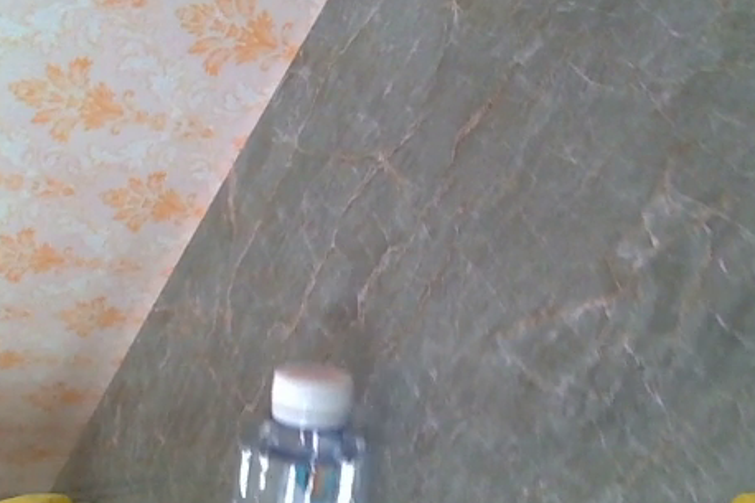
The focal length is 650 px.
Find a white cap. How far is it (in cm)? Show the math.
Location: (312, 394)
Endpoints: (272, 396), (351, 396)
Apparent span = 351 − 272 = 79 px
Physical span ≈ 3.1 cm
Depth = focal length × physical span ÷ apparent span = 650 × 3.1 ÷ 79 = 25.5 cm
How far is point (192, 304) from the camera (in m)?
0.442
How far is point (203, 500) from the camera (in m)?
0.406
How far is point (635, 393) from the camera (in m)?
0.182
